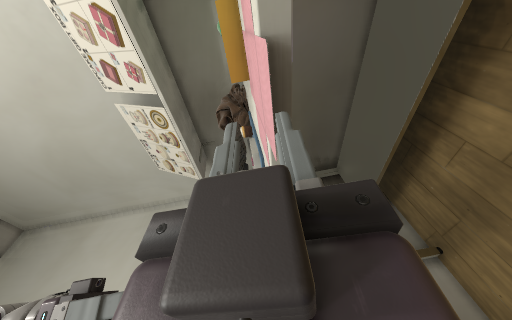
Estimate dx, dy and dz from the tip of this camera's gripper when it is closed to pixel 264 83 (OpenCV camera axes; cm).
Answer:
(0.6, -5.6, 3.6)

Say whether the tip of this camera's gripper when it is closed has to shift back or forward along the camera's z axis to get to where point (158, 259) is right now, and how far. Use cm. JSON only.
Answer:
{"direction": "back", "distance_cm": 8.9}

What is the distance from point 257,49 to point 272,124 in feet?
0.273

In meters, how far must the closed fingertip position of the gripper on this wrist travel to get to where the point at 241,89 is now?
0.629

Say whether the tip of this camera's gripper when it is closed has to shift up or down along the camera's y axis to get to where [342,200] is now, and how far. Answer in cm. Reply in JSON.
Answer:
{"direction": "down", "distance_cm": 3.9}

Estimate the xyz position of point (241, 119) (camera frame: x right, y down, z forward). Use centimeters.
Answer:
(-5.6, -15.7, 71.1)

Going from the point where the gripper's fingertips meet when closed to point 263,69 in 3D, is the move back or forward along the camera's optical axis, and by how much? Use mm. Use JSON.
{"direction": "forward", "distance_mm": 25}

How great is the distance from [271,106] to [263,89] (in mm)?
45

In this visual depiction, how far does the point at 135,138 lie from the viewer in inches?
39.50

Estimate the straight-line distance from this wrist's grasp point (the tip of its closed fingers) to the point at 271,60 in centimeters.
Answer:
9.0

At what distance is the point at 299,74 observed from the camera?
901 millimetres

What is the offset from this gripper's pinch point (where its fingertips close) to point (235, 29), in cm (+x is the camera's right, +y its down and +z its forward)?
(-4.2, -22.2, 19.0)

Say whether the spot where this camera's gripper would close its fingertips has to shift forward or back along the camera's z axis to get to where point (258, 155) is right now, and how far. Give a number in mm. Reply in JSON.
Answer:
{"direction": "forward", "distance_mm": 310}

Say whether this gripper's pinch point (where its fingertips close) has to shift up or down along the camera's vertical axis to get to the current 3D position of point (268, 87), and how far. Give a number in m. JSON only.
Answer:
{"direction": "up", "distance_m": 0.044}

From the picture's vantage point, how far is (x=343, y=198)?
0.219 ft

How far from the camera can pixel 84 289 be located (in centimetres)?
30.2

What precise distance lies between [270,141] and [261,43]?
0.108 metres

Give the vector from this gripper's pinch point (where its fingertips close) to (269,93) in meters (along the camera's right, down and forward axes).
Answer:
(0.010, -0.038, 0.016)

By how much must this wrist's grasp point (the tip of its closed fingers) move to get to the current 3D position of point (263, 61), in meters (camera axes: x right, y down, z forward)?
(0.004, -0.068, 0.016)

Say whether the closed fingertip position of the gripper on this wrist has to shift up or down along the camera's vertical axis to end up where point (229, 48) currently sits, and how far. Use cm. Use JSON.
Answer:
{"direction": "up", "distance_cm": 19.5}
